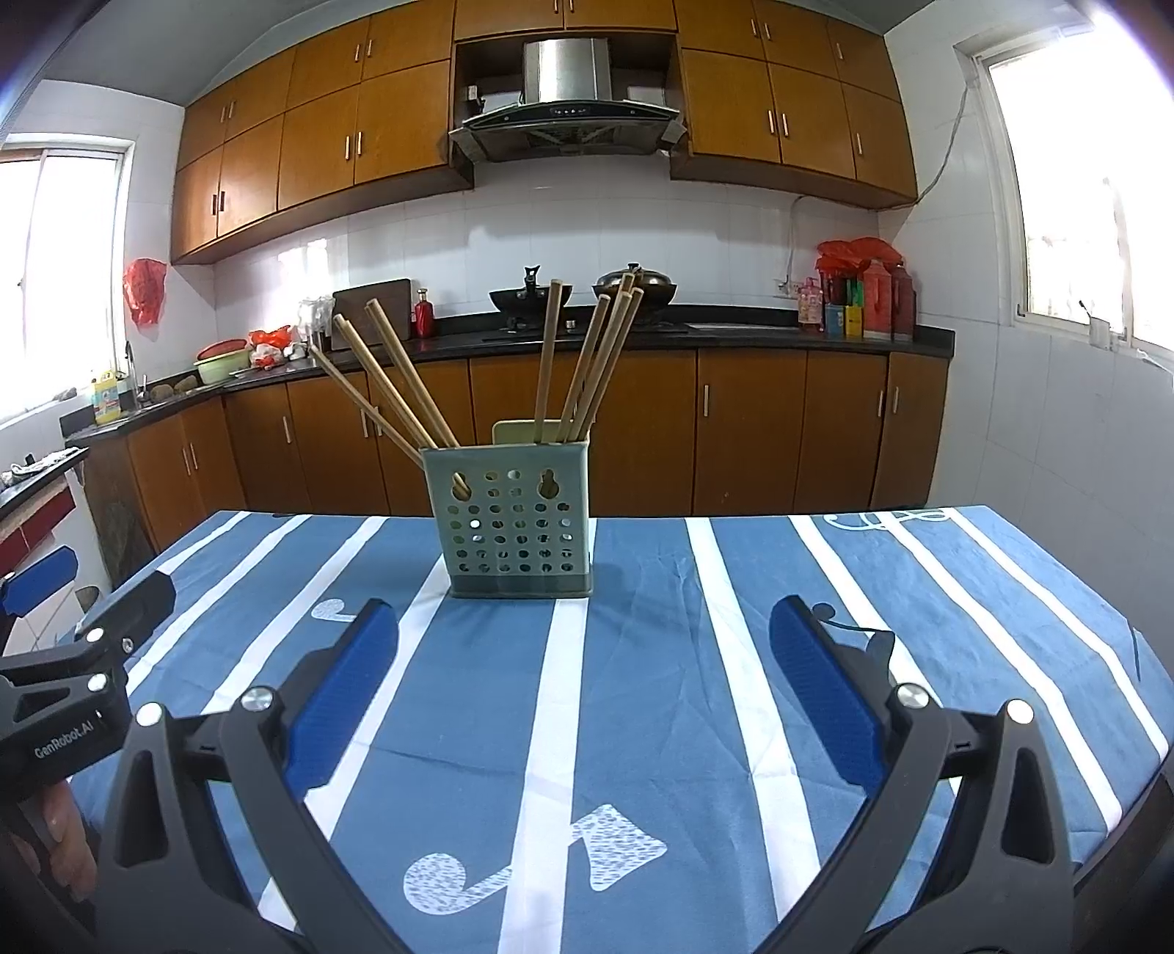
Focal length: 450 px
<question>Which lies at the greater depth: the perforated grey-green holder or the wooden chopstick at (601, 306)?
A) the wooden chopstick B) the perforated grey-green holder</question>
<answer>B)</answer>
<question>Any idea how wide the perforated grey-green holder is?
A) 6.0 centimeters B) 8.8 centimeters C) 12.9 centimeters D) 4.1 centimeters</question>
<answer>C)</answer>
